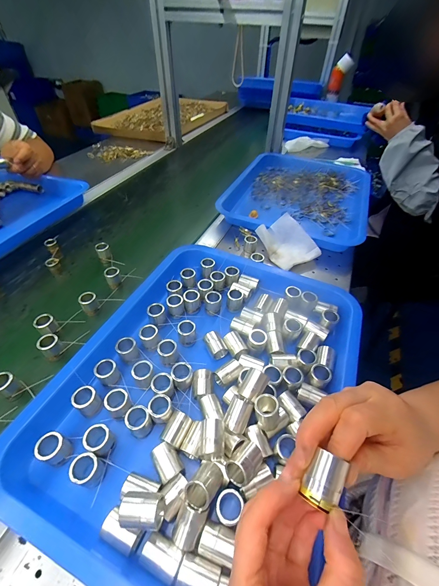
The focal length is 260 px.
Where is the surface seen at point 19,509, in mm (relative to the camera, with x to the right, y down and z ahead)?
(-158, 171, 208)

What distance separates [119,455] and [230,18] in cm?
90.5

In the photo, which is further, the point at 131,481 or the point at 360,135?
the point at 360,135

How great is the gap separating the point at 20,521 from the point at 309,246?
49.7cm

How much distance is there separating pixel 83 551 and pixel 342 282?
18.05 inches

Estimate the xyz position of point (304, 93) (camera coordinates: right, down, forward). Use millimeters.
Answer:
(393, -915, 1217)

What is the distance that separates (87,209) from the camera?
599 millimetres

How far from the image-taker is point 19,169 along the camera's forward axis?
557 millimetres

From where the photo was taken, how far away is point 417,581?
162 millimetres

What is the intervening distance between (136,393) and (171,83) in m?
0.846

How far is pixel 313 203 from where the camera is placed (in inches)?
24.16

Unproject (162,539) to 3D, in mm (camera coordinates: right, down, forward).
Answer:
(-46, 197, 211)

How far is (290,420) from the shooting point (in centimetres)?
27.8

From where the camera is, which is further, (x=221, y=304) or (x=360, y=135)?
(x=360, y=135)

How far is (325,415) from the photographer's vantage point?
18.0 cm

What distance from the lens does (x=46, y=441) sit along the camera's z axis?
242 millimetres

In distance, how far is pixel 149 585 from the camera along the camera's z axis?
0.192 m

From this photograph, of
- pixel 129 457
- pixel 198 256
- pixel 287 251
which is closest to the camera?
pixel 129 457

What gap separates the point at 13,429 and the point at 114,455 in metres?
0.100

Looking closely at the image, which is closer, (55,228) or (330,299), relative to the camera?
(330,299)

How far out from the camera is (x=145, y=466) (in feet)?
0.846

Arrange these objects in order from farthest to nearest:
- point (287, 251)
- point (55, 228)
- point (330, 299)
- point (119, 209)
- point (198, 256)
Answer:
point (119, 209)
point (55, 228)
point (287, 251)
point (198, 256)
point (330, 299)

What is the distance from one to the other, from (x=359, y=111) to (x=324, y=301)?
1.073 m
